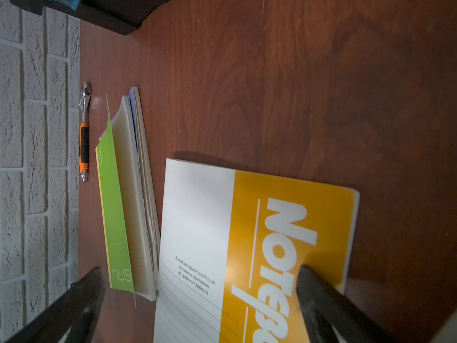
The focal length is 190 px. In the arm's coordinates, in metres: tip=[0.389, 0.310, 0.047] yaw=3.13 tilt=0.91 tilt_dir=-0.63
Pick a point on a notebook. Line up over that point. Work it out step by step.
Notebook: pixel (246, 225)
Where the gripper would land: (246, 256)
Offset right in the picture ≈ 0.000 m
Offset up in the picture ≈ 0.017 m
Picture right, in the arm's axes = (cos(yaw), sin(yaw)) = (cos(3.13), sin(3.13)) = (-1.000, 0.012)
Picture up, in the arm's axes = (-sin(yaw), cos(yaw)) = (-0.012, -1.000)
Move = offset right × picture right + offset up × picture up = 0.000 × (-1.000, 0.012) + 0.017 × (-0.012, -1.000) = (0.000, -0.017) m
Goal = tip + move = (0.389, 0.310) + (0.000, -0.017) = (0.389, 0.293) m
Length of the move = √(0.000² + (-0.017)²) = 0.017 m
Already lined up (within 0.02 m)? 0.017 < 0.02, so yes
